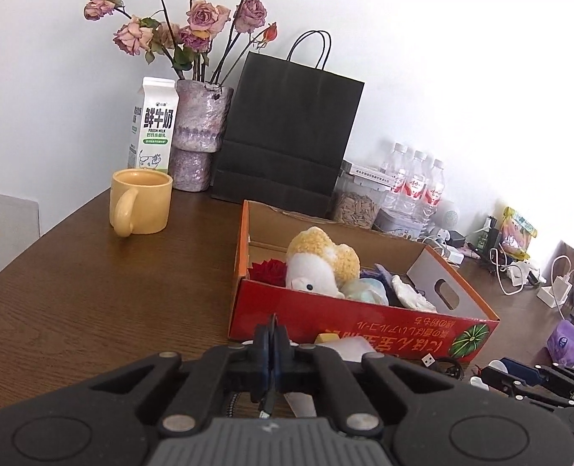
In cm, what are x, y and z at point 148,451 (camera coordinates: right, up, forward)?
(-2.6, -4.1, 4.4)

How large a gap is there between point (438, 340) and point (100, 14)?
798 mm

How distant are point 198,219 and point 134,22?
390mm

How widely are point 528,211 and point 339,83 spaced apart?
0.825 m

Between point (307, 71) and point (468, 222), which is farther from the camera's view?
point (468, 222)

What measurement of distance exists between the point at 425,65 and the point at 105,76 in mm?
823

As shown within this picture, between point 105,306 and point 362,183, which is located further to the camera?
point 362,183

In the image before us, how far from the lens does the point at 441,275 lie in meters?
0.461

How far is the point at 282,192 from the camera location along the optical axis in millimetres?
672

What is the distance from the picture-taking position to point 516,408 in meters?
0.051

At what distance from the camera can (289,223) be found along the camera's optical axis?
48.4 cm

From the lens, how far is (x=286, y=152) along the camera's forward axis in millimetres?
644

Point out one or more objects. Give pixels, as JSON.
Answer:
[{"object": "black cable", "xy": [266, 406]}]

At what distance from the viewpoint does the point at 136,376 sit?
7.6cm

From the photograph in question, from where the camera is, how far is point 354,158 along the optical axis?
0.771 metres

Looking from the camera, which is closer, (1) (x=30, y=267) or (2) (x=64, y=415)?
(2) (x=64, y=415)

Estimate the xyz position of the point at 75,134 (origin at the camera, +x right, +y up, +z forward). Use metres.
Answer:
(-0.565, 0.279, 0.674)

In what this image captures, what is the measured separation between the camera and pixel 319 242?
0.361m
